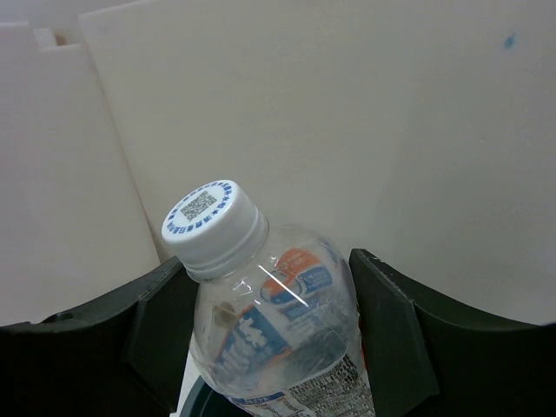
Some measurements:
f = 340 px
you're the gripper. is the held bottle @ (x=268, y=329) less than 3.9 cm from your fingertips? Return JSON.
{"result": false}
